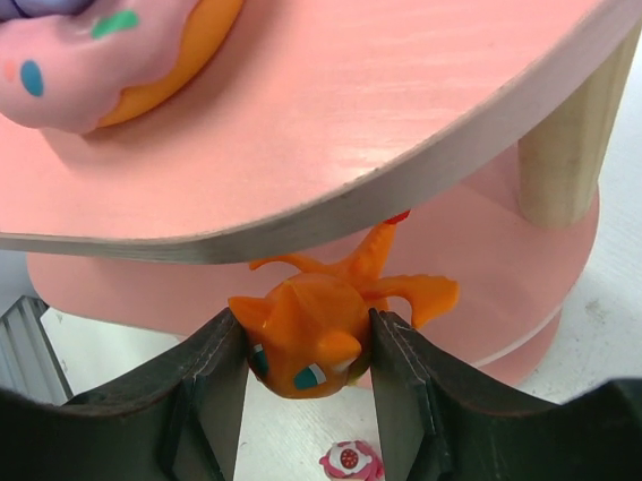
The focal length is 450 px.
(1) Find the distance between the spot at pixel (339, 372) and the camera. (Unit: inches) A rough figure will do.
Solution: around 5 in
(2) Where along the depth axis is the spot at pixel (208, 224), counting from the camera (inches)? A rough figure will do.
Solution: around 3 in
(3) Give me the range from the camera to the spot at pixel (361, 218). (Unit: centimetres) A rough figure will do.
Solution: around 7 cm
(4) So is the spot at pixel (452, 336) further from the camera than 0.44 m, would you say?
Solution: no
